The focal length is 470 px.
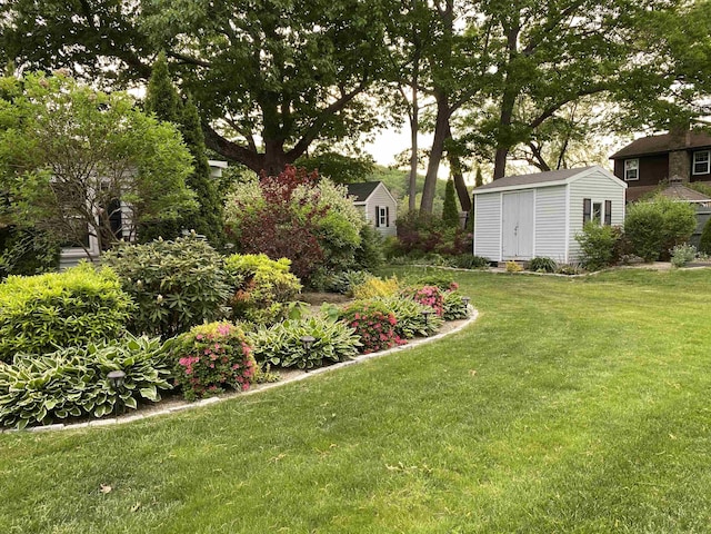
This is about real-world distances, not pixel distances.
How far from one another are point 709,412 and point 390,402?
2.25 metres

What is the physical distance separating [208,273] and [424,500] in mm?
3456

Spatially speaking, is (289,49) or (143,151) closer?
(143,151)

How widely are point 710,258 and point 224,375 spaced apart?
48.5 feet

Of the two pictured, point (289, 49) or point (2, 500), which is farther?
point (289, 49)

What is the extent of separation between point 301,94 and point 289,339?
1505 cm

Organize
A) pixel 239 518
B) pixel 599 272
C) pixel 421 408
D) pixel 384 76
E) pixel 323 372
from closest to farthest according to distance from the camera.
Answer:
pixel 239 518 → pixel 421 408 → pixel 323 372 → pixel 599 272 → pixel 384 76

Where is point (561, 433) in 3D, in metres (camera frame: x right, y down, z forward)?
(1.32, 1.07, 3.00)

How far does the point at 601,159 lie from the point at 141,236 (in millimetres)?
33721

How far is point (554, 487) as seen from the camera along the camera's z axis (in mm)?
2396

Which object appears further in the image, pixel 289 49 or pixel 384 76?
pixel 384 76

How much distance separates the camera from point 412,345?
554 centimetres

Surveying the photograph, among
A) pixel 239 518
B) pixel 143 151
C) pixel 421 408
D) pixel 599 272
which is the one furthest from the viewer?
pixel 599 272

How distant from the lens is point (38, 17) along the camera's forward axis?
13.9 metres

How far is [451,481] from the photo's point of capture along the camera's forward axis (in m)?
2.48

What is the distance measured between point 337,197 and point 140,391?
722 cm

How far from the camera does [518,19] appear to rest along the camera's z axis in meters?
17.8

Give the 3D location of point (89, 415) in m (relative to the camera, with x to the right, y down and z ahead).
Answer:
(-2.00, 1.12, 3.52)

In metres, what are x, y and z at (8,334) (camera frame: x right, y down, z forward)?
(-2.90, 0.56, 3.90)

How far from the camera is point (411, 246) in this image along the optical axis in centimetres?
1822

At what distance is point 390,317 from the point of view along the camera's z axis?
5590 millimetres

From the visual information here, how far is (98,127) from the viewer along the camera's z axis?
6160mm

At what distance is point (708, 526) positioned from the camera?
207 centimetres
